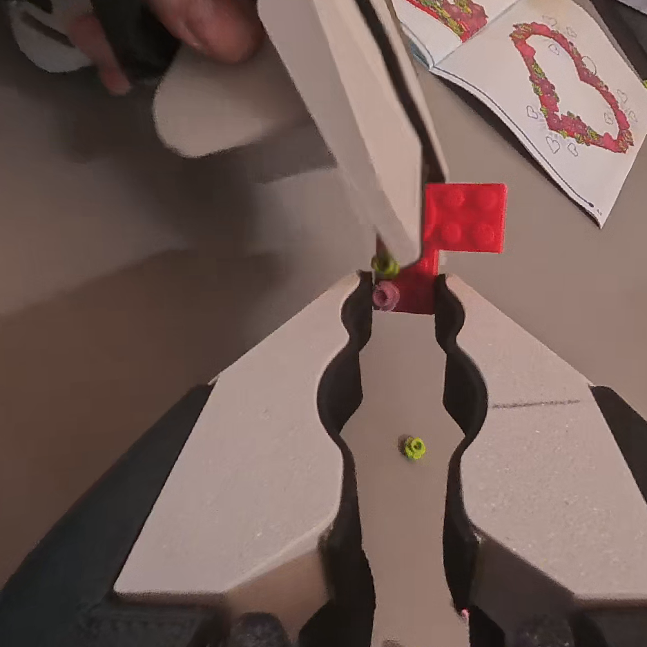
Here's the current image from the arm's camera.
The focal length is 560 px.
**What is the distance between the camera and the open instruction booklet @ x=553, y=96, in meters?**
Approx. 0.309 m

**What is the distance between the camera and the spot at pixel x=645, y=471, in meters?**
Approx. 0.073 m

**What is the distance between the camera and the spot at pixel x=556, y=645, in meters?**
Approx. 0.055 m

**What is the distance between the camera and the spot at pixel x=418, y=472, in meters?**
Approx. 0.185 m

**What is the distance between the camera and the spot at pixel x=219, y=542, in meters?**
Approx. 0.072 m

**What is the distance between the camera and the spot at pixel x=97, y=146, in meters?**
Approx. 0.199 m

